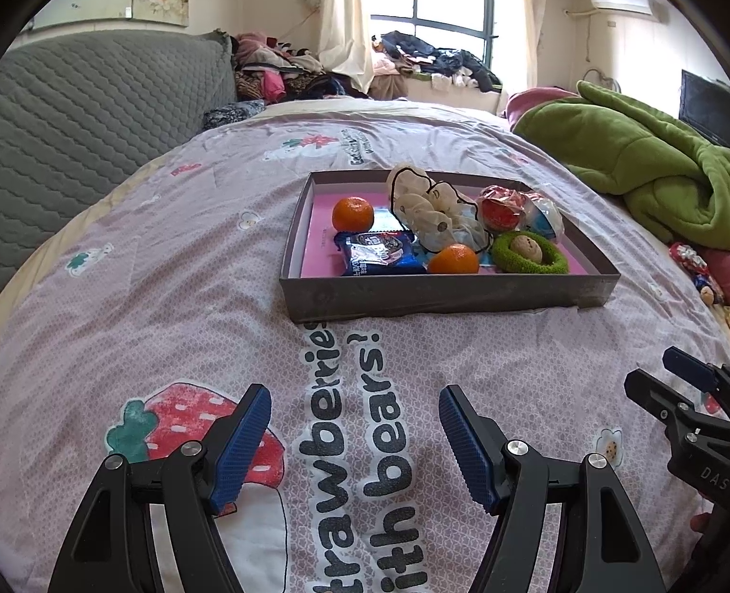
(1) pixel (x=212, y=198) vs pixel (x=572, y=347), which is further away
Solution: pixel (x=212, y=198)
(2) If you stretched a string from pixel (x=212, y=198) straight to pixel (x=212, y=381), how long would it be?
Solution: around 302 mm
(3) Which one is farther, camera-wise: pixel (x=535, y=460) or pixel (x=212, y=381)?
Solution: pixel (x=212, y=381)
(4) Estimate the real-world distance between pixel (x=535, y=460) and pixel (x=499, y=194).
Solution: around 246 mm
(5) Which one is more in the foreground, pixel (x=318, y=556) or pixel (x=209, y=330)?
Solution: pixel (x=318, y=556)
